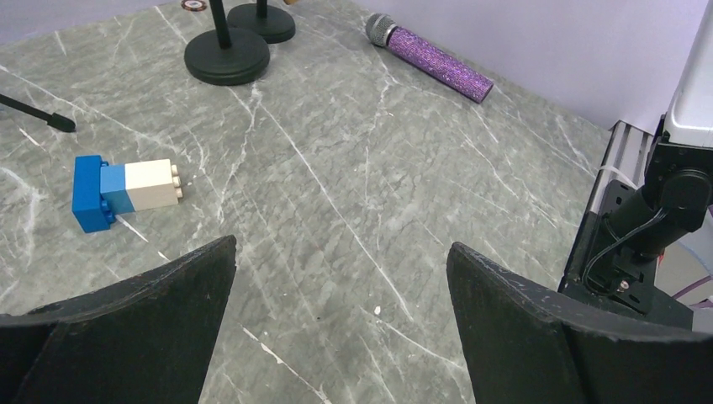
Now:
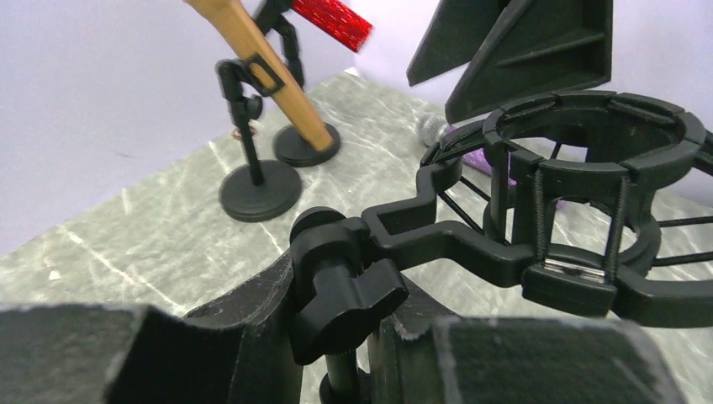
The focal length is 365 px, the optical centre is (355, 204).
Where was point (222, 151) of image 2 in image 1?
[171, 17]
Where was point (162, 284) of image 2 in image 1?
[119, 115]
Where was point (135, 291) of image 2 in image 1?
[89, 119]
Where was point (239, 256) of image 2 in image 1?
[201, 102]
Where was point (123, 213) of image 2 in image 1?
[59, 52]
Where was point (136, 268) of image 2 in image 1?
[86, 100]
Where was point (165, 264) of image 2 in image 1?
[119, 100]
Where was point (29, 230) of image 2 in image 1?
out of view
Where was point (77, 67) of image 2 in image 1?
out of view
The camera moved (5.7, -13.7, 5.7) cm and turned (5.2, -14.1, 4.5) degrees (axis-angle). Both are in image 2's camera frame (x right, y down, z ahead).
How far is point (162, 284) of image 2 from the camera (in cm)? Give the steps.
In image 1: (119, 115)
Lens distortion: small
Without the rotation = (119, 115) rotated by (-5.2, 14.1, -4.5) degrees = (229, 171)
Parallax in y = 171 - 284 = -113 px
Pixels from centre = 171 - 204 = -33 px
Depth = (focal length * move down - pixels from centre * move ahead) / parallax = (365 * (-13.7) - (-33) * 5.7) / (-113) = (-5000.5 - (-188.1)) / (-113) = -4812.4 / (-113) = 42.6 cm
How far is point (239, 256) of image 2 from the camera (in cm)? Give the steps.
In image 1: (201, 102)
Lens distortion: small
Without the rotation = (201, 102) rotated by (-5.2, 14.1, -4.5) degrees = (295, 151)
Parallax in y = 151 - 256 = -105 px
Pixels from centre = 151 - 204 = -53 px
Depth = (focal length * move down - pixels from centre * move ahead) / parallax = (365 * (-13.7) - (-53) * 5.7) / (-105) = (-5000.5 - (-302.1)) / (-105) = -4698.4 / (-105) = 44.7 cm
